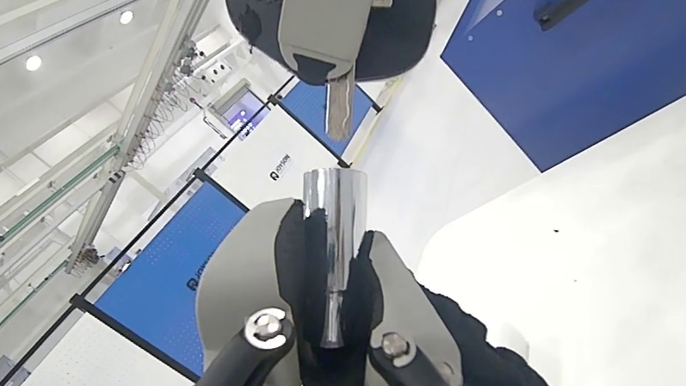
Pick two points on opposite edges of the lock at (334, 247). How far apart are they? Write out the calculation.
Physical size ≈ 4.9 cm
Endpoints: (334, 167), (334, 347)
Size in pixels = 347 - 167 = 180 px
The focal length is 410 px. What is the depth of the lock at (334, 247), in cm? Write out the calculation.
Distance = focal length × physical size / size in pixels = 410 × 4.9 / 180 = 11.2 cm
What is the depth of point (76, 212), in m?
5.844
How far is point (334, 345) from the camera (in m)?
0.110
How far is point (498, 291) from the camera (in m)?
0.499
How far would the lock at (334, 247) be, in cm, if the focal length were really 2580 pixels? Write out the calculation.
Distance = focal length × physical size / size in pixels = 2580 × 4.9 / 180 = 70.2 cm
